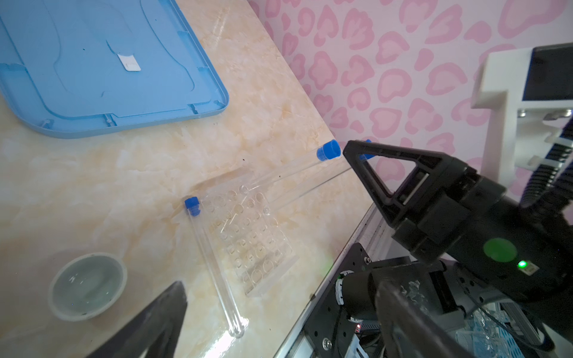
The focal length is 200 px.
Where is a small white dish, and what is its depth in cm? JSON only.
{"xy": [88, 284], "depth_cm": 17.2}
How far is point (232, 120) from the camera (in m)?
0.354
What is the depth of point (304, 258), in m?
0.325
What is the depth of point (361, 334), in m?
0.323
